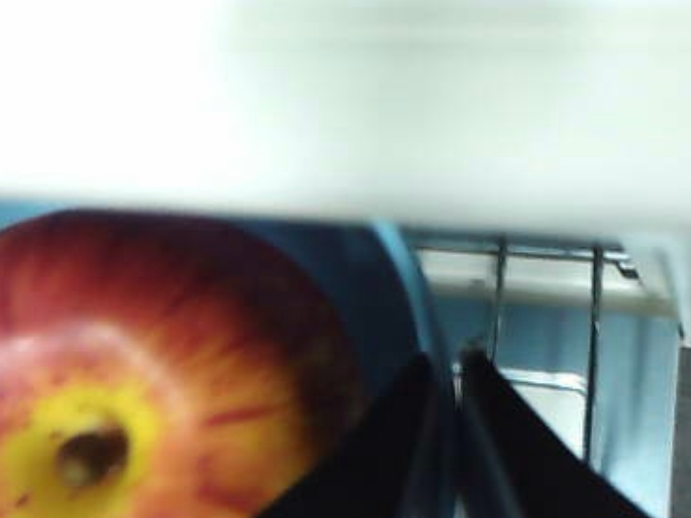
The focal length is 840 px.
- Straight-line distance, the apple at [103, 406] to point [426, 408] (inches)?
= 1.8
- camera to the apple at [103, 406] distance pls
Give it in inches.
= 4.8
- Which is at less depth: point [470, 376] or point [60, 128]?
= point [60, 128]
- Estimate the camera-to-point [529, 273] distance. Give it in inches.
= 8.2
